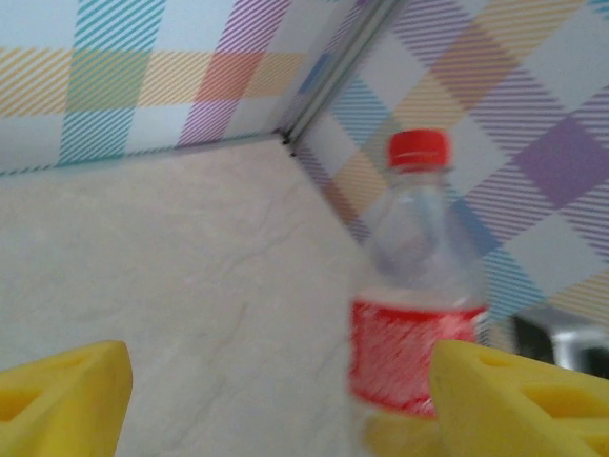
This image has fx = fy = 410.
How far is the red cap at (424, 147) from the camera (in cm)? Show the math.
Physical span ≈ 2.8 cm
Edge pixels: (389, 147), (449, 147)
Span in the image = 449 - 389 = 60 px
Distance = focal length · physical span / span in the image = 410 · 2.8 / 60 = 19.1 cm
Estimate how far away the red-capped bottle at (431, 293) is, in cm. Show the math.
Physical span ≈ 5.6 cm
Edge pixels: (356, 291), (485, 295)
Span in the image = √((485 - 356)² + (295 - 291)²) = 129 px
Distance = focal length · physical span / span in the image = 410 · 5.6 / 129 = 17.8 cm
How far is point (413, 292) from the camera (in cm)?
17.7
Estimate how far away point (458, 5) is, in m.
0.561
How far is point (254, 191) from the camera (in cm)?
65.2
